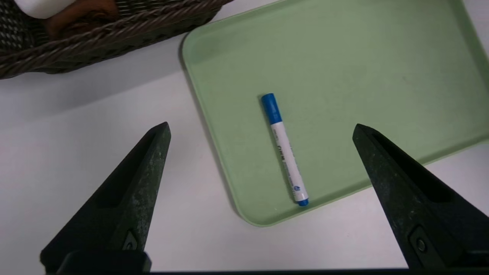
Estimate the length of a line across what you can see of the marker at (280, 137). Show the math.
Actual size ≈ 14.5 cm
Edges: (266, 94), (303, 206)
Size in the image = √((303 − 266)² + (206 − 94)²) = 118 px
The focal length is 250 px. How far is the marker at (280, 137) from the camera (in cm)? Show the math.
Depth = focal length × actual size ÷ size in the image = 250 × 14.5 ÷ 118 = 30.7 cm
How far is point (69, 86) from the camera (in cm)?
32.3
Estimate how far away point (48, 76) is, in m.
0.32
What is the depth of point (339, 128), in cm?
32.2
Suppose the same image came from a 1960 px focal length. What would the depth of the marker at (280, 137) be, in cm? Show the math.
Depth = focal length × actual size ÷ size in the image = 1960 × 14.5 ÷ 118 = 240.8 cm
